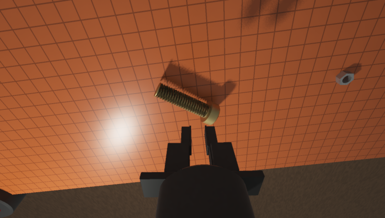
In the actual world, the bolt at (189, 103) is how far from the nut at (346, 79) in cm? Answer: 21
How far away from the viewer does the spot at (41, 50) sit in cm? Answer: 20
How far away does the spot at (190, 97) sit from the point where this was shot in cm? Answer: 23
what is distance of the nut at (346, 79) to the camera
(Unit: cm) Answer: 24
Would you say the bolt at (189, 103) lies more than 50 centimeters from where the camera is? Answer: no
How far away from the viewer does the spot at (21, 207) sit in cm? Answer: 190
